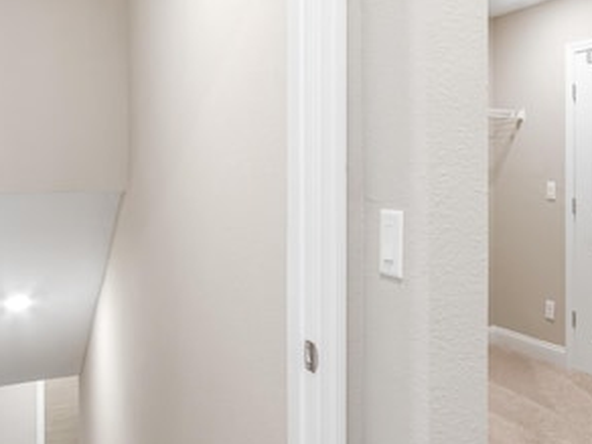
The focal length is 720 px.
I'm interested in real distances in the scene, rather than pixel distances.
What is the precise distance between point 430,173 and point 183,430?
6.81 feet

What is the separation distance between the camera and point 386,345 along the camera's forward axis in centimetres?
133

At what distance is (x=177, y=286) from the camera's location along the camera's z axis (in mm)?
2984

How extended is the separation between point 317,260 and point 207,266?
1149mm

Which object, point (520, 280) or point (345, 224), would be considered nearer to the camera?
point (345, 224)

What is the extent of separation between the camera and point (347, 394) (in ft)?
4.69

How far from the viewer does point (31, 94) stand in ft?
12.9

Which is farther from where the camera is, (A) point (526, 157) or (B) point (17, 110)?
(A) point (526, 157)

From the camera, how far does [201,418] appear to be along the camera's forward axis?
8.59 feet

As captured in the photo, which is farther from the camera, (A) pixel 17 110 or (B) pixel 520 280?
(B) pixel 520 280

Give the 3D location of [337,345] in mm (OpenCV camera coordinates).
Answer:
(83, 241, 1401)

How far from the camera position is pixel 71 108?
157 inches

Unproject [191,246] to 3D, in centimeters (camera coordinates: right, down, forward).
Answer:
(-37, 9, 274)

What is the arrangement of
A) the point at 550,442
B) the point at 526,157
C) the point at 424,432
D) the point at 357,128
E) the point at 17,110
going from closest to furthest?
the point at 424,432, the point at 357,128, the point at 550,442, the point at 17,110, the point at 526,157

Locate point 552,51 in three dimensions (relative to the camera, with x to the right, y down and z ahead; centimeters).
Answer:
(171, -114, 467)

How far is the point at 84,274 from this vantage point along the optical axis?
194 inches

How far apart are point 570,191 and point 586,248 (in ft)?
1.28

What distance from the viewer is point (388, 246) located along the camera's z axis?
1.31 metres

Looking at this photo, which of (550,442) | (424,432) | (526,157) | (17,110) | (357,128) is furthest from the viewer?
(526,157)

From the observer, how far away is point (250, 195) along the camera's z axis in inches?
80.1

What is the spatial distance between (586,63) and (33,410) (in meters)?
5.98

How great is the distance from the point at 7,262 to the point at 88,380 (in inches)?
63.7

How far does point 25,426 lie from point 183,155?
18.1ft
